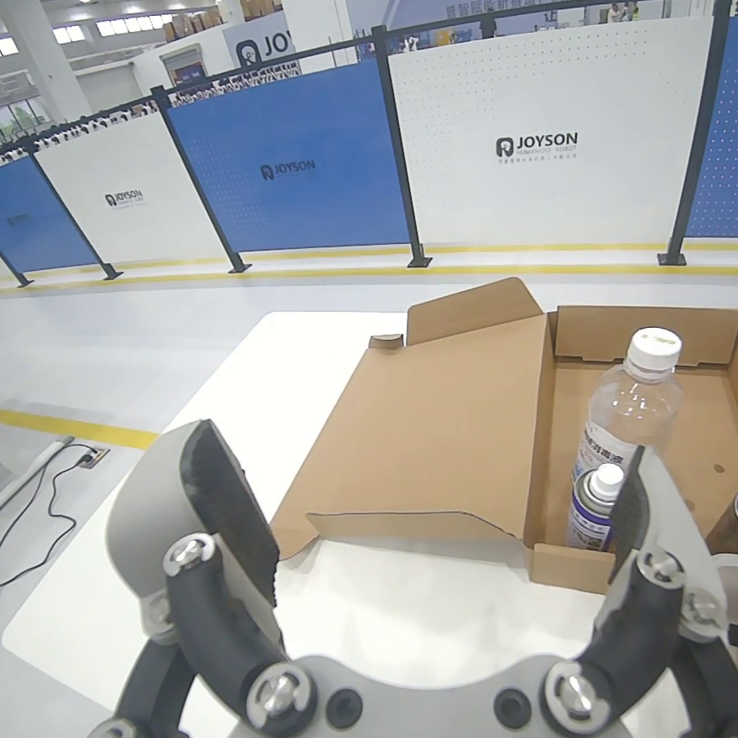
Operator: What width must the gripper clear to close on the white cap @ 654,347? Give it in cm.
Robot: Looks like 3.0 cm.
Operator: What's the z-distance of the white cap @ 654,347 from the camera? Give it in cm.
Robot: I'd say 25.1 cm.
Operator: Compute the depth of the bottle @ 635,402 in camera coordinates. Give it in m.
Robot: Looks like 0.273 m.
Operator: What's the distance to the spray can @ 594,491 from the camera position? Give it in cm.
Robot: It's roughly 27.8 cm from the lens.
